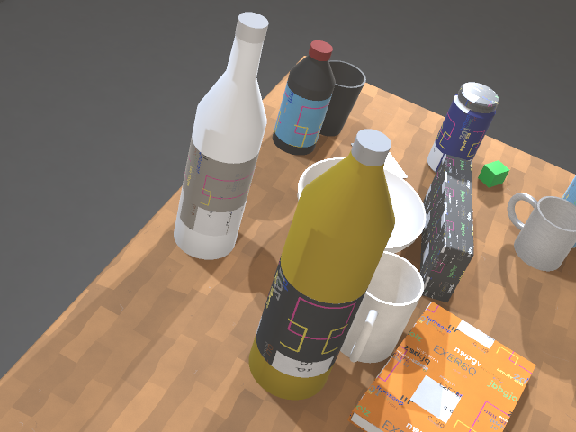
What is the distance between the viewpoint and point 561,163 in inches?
120.17

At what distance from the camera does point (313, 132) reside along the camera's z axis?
112.2 centimetres

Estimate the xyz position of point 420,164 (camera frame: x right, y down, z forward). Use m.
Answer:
(0.198, -0.077, 1.195)

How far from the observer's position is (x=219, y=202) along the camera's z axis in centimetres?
89.1

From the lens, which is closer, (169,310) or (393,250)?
(169,310)

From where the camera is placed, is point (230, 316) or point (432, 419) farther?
point (230, 316)

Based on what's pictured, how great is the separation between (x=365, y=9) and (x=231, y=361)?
118.06 inches

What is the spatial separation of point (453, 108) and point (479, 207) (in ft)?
0.484

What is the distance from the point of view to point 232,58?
801 mm

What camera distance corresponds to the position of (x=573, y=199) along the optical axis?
107.8 cm

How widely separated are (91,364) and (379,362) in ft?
1.030

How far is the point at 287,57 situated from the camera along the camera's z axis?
3160 mm

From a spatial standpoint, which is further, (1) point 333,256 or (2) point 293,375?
(2) point 293,375

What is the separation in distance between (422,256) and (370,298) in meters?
0.221

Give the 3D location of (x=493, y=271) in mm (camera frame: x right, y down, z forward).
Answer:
(271, 73, 1056)

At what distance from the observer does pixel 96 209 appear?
2306 mm

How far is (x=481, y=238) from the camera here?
43.33 inches
